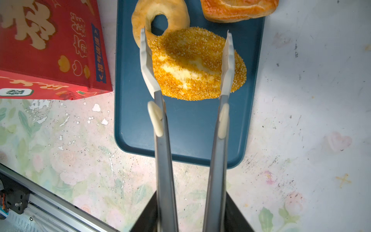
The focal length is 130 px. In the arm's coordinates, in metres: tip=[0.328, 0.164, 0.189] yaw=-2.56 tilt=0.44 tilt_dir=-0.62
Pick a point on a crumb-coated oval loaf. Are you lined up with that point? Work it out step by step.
Crumb-coated oval loaf: at (192, 66)
Going straight down, the gripper lands at: (187, 196)
Gap right in the image ≈ -0.004 m
Gap up in the image ≈ 0.108 m
Image right, in the arm's axes = (cos(yaw), sin(yaw)) = (cos(-2.56), sin(-2.56)) = (-0.836, -0.549)
Image up, in the arm's axes = (-sin(yaw), cos(yaw)) = (0.549, -0.836)
Move = gap right · image right + gap up · image up = -0.004 · (-0.836, -0.549) + 0.108 · (0.549, -0.836) = (0.063, -0.088) m
New position = tip + move = (0.328, 0.164) + (0.063, -0.088) = (0.391, 0.076) m
Distance to move = √(0.063² + (-0.088)²) = 0.108 m
Lined up (within 0.02 m)? 0.108 ≥ 0.02, so no
